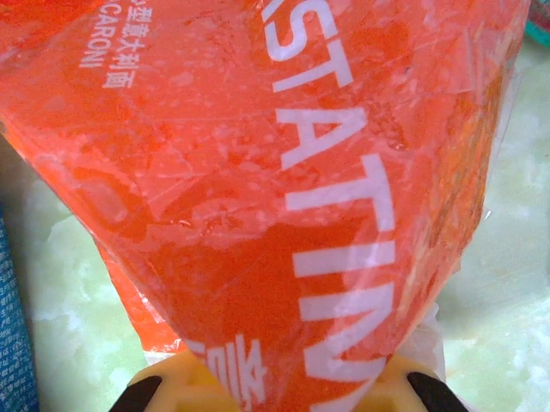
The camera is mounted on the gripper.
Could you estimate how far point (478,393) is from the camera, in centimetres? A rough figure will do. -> ~18 cm
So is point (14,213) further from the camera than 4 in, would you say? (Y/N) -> Y
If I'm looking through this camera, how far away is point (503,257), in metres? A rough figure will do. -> ~0.18 m
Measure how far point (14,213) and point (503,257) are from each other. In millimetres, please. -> ~283 mm
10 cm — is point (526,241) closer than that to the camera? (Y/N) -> N
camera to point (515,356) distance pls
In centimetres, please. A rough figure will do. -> ~18 cm
